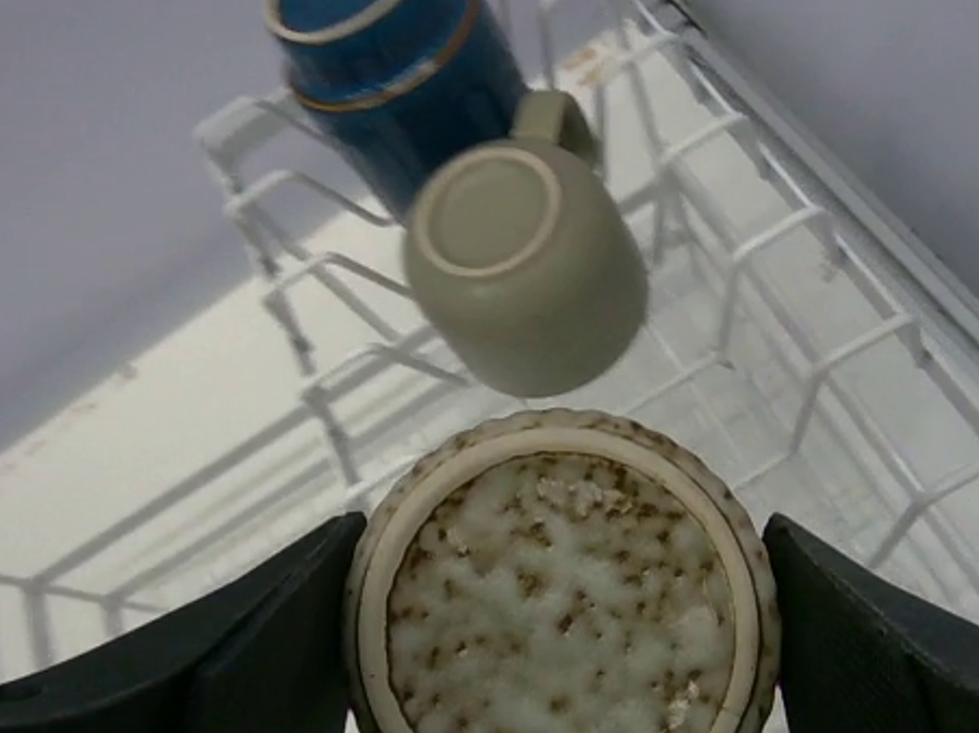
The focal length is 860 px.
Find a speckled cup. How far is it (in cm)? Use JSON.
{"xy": [563, 627], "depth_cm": 12.0}
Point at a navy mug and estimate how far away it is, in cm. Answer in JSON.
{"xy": [400, 57], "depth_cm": 23.1}
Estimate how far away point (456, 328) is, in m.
0.231
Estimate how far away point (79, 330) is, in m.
0.619
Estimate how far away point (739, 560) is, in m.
0.119
